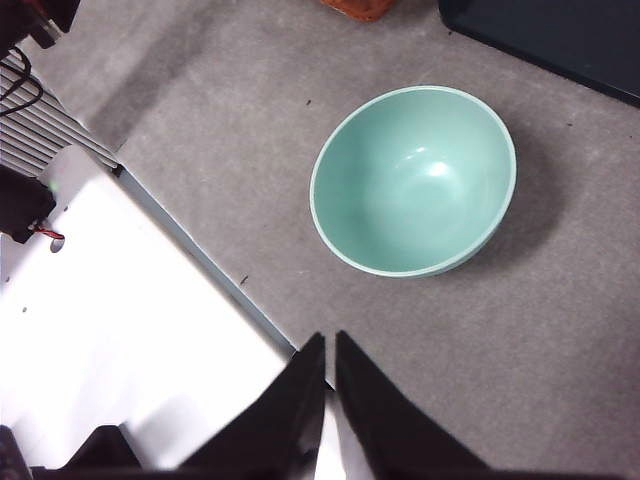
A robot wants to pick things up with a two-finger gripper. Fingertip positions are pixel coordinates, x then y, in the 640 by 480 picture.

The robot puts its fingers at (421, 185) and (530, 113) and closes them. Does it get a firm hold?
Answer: Yes

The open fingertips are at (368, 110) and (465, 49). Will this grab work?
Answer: No

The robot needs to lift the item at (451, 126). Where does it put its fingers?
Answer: [[438, 201], [524, 238]]

